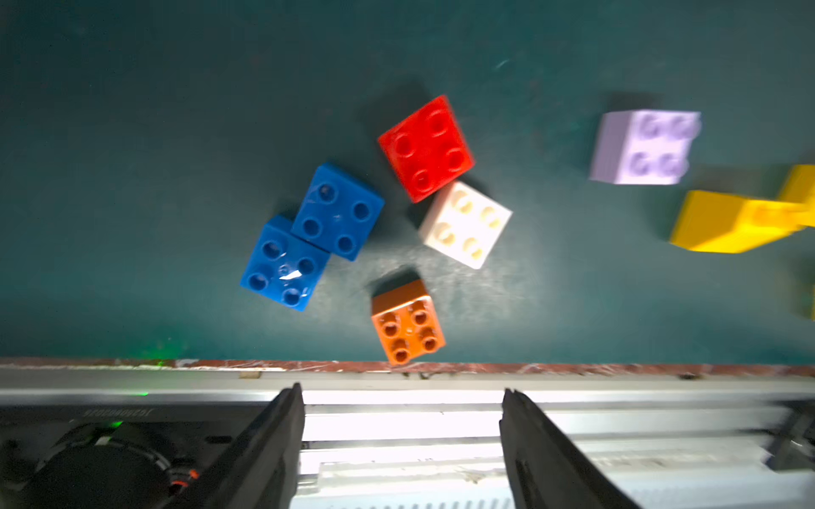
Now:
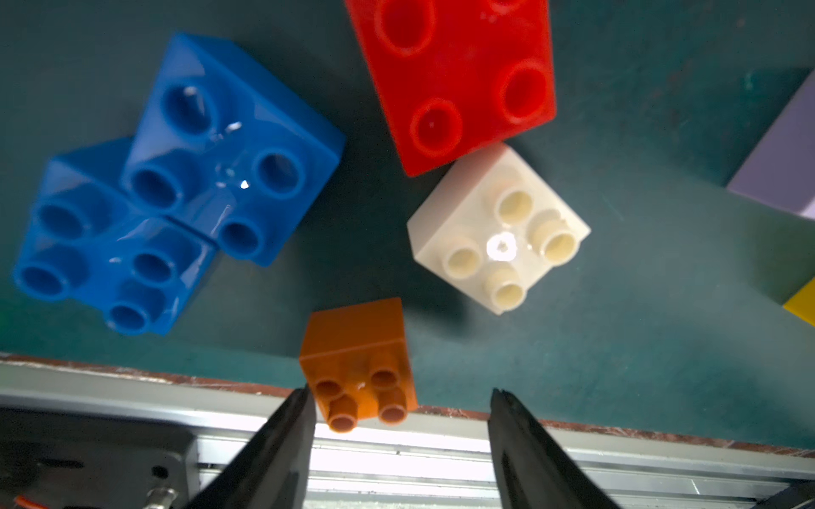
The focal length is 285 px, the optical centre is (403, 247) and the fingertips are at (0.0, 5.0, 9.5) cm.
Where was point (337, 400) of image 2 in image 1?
[396, 338]
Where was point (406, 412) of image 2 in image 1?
[438, 341]
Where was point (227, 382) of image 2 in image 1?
[320, 363]
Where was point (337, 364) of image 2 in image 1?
[393, 315]
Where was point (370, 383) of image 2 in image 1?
[414, 324]
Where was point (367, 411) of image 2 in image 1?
[414, 346]
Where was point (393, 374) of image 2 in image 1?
[426, 314]
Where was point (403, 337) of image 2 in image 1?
[428, 294]
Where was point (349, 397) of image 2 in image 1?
[402, 337]
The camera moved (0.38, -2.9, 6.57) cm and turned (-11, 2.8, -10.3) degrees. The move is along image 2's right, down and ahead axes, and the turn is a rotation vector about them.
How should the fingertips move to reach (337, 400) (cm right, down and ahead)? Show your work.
Same point in image 1: (396, 338)
Lens distortion: small
Corrected for the turn = (396, 338) rotated by (11, -2.8, 10.3) degrees = (372, 277)
Shift in y = 277 - 400 = -123 px
Pixels from centre = 277 - 247 = 30 px
Depth = (focal length * move down - pixels from centre * move ahead) / shift = (285 * (-2.9) - 30 * 6.57) / (-123) = (-826.5 - 197.1) / (-123) = -1023.6 / (-123) = 8.3 cm
Right of the camera: about -1.9 cm
Down from the camera: about 4.2 cm
From the fingertips = (right, down, depth) - fingertips = (-1.9, 4.2, 8.3) - (0.0, 5.0, 9.5) = (-1.9, -0.8, -1.2) cm
Would closing now pinch that exact spot? maybe
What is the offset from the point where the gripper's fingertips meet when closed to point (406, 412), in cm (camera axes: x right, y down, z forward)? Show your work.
Same point in image 1: (438, 341)
Lens distortion: small
Corrected for the turn = (438, 341) rotated by (11, -2.8, 10.3) degrees = (411, 287)
Shift in y = 287 - 412 = -125 px
Pixels from centre = 287 - 247 = 40 px
Depth = (focal length * move down - pixels from centre * move ahead) / shift = (285 * (-2.9) - 40 * 6.57) / (-125) = (-826.5 - 262.8) / (-125) = -1089.3 / (-125) = 8.7 cm
Right of the camera: about 0.1 cm
Down from the camera: about 4.7 cm
From the fingertips = (right, down, depth) - fingertips = (0.1, 4.7, 8.7) - (0.0, 5.0, 9.5) = (0.1, -0.3, -0.8) cm
Would closing now pinch that exact spot? yes
